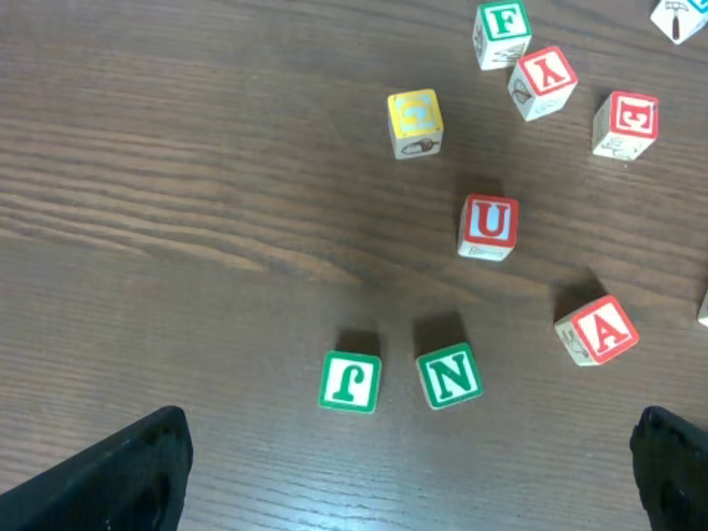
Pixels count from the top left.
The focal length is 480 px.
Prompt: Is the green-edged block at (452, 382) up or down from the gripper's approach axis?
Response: Go down.

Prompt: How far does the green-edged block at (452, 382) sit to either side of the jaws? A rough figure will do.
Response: Right by 1 inch.

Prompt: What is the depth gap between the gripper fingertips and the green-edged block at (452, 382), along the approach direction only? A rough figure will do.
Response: 5 inches.

